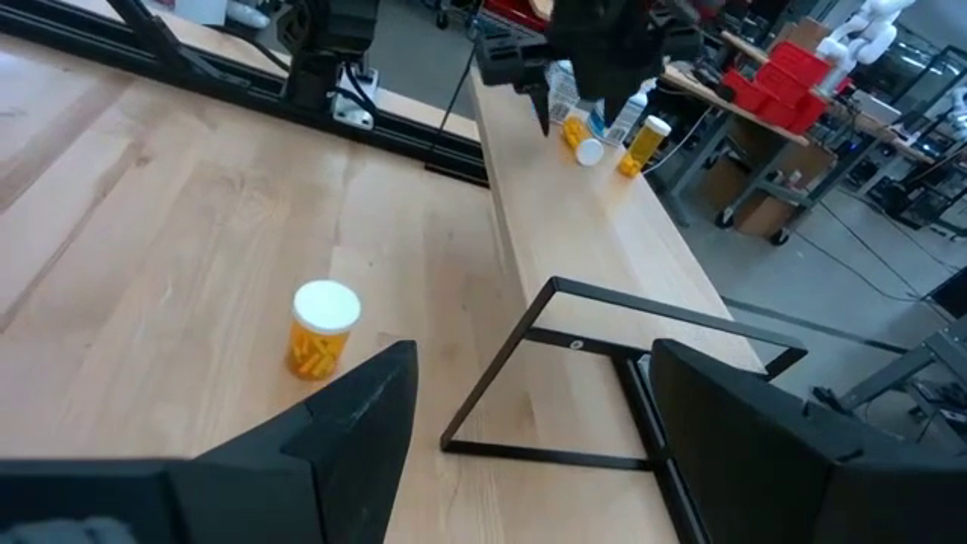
Based on the wrist camera, what up or down move of the end effector aligns it with the bottle at pixel (656, 129)?
2.1 centimeters up

In the approach direction, what's the distance between the fingertips and the bottle at pixel (656, 129)?
40.3 centimeters

How far do I need to slide sideways to line up with the bottle at pixel (656, 129)?
15.7 centimeters to the right

